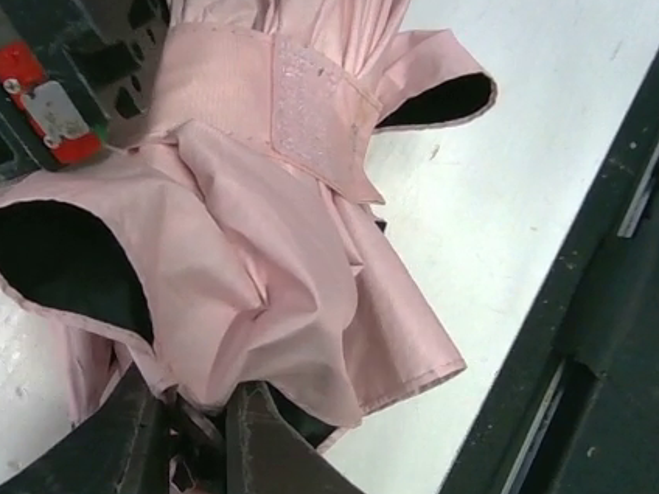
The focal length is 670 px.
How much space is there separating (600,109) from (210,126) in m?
0.19

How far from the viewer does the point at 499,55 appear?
25.0cm

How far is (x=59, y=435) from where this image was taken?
158mm

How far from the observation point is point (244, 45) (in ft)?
0.45

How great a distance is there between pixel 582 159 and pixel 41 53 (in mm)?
213

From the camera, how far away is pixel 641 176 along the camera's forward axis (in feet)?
0.91

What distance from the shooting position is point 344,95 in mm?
151

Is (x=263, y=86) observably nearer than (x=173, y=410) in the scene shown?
No

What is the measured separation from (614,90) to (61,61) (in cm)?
23.4

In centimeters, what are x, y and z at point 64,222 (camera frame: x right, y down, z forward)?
(-5.3, -0.5, 13.0)

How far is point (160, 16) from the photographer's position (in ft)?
0.37

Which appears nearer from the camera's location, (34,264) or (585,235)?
(34,264)

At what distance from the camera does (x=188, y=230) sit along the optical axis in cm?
11.8

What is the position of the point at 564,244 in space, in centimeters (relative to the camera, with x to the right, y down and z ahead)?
(8.1, 0.0, 25.1)

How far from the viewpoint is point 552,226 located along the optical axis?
0.25 metres

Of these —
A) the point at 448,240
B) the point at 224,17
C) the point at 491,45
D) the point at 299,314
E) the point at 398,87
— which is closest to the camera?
the point at 299,314

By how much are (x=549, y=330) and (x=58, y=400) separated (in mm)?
165

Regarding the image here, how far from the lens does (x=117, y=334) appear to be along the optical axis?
4.84 inches

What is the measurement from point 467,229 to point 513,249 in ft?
0.06

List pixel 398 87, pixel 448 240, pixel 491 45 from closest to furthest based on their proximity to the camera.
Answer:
pixel 398 87 → pixel 448 240 → pixel 491 45

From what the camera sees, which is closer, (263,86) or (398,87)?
(263,86)

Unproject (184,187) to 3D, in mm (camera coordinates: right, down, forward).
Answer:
(-27, -11, 121)

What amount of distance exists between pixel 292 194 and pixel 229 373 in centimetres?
3.7
